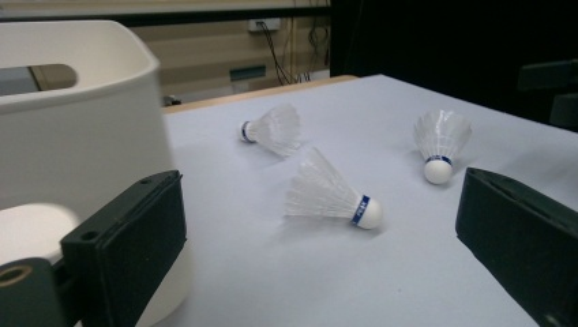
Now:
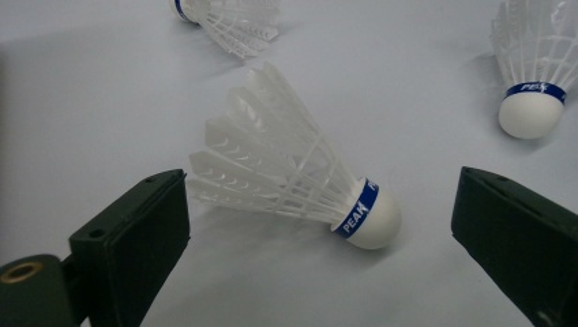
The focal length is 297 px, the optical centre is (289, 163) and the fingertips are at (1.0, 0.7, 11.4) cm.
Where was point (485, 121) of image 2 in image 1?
[419, 179]
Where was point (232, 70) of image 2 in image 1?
[278, 163]
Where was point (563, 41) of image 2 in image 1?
[442, 138]
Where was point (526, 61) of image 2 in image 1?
[429, 147]
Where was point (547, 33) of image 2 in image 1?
[435, 135]
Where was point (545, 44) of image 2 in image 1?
[435, 139]
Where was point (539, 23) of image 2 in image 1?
[430, 131]
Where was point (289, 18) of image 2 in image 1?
[305, 137]
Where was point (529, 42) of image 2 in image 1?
[428, 139]
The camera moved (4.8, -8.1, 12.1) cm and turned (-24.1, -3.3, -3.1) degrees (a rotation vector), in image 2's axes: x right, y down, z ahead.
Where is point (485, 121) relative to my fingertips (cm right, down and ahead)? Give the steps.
In image 1: (419, 179)
Lens distortion: small
With the camera's turn undone = (419, 179) rotated by (24.1, 3.3, 3.1) degrees = (452, 56)
Shift in y = 56 − 121 = -65 px
Pixels from centre = 56 − 163 = -107 px
Depth = (focal length × move down − pixels from centre × move ahead) ÷ shift = (297 × (-8.1) − (-107) × 12.1) ÷ (-65) = (-2405.7 − (-1294.7)) ÷ (-65) = -1111 ÷ (-65) = 17.1 cm
Right of the camera ≈ 11.4 cm
Down from the camera ≈ -2.5 cm
From the fingertips = (right, down, depth) − fingertips = (11.4, -2.5, 17.1) − (1.0, 0.7, 11.4) = (10.4, -3.2, 5.7) cm
Is that point where the fingertips would close? no
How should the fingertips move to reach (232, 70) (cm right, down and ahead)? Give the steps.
In image 1: (278, 163)
Lens distortion: small
With the camera's turn undone = (278, 163) rotated by (24.1, 3.3, 3.1) degrees = (299, 30)
Shift in x = 299 − 232 = 67 px
Pixels from centre = 299 − 289 = 10 px
Depth = (focal length × move right − pixels from centre × move ahead) ÷ shift = (297 × 4.8 − 10 × 12.1) ÷ 67 = (1425.6 − 121) ÷ 67 = 1304.6 ÷ 67 = 19.5 cm
Right of the camera = (x − centre x) × depth ÷ focal length = (232 − 289) × 19.5 ÷ 297 = -3.7 cm
Down from the camera = (y − centre y) × depth ÷ focal length = (70 − 163) × 19.5 ÷ 297 = -6.1 cm
From the fingertips = (right, down, depth) − fingertips = (-3.7, -6.1, 19.5) − (1.0, 0.7, 11.4) = (-4.7, -6.8, 8.1) cm
Is that point where the fingertips would close? no
